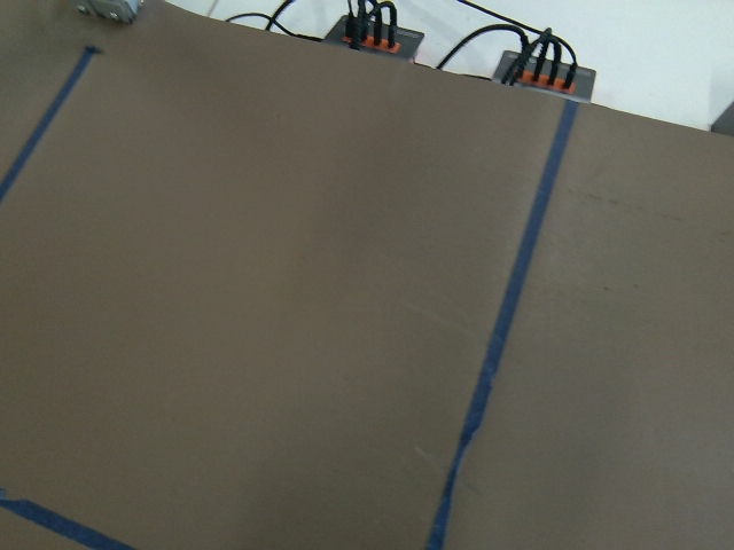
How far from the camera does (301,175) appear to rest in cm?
40.4

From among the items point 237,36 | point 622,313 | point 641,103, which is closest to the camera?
point 622,313

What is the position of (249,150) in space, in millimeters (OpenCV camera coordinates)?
(-93, -96, 415)

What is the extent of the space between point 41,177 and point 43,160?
1.5 cm

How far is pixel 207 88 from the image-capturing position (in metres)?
0.437

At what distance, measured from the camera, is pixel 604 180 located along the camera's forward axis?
1.262 feet

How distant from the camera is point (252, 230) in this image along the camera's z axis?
39.2cm

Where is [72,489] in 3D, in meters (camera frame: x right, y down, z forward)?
(-0.190, 0.139, 0.339)

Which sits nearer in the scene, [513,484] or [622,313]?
[513,484]

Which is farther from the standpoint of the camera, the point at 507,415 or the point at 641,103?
the point at 641,103

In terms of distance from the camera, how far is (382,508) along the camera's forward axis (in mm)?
324

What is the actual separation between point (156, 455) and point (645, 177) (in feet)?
1.275

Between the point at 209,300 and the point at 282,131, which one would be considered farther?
the point at 282,131

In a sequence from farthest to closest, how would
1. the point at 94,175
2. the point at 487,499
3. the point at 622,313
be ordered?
the point at 94,175, the point at 622,313, the point at 487,499

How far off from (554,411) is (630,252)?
0.406ft

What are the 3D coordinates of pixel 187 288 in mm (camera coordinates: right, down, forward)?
(-130, 11, 381)

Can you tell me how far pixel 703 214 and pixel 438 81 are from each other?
217 mm

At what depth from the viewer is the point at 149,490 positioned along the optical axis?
336 mm

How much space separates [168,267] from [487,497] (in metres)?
0.268

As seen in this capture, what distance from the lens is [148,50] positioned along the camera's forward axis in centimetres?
45.3

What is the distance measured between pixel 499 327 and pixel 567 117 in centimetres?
17.3

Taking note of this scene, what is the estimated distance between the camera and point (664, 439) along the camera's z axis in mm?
326

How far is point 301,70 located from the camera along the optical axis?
436mm
